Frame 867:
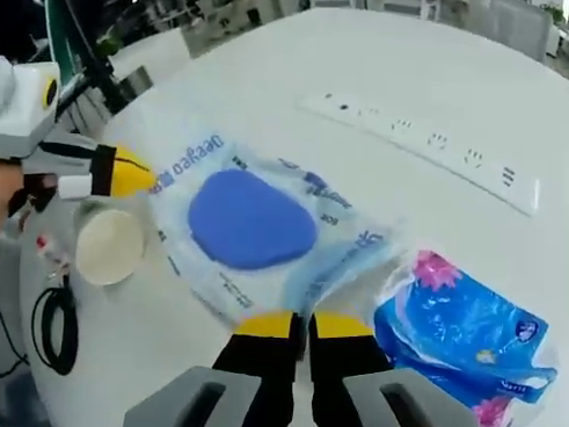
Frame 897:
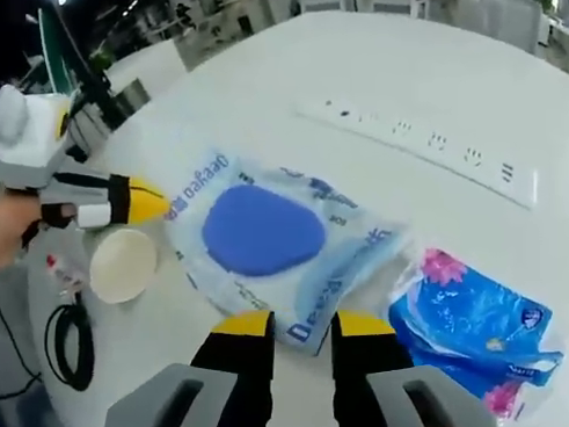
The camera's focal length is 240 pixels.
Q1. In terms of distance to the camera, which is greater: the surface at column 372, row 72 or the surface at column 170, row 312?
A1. the surface at column 372, row 72

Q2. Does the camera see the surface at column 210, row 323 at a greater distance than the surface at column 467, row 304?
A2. yes

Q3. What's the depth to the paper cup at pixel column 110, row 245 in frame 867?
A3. 17.6 centimeters

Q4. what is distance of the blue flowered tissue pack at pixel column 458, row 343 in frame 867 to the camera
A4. 9.3 centimeters

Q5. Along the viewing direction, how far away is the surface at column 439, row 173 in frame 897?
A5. 18.8 centimeters

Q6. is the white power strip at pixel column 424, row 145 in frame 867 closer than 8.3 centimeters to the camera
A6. no

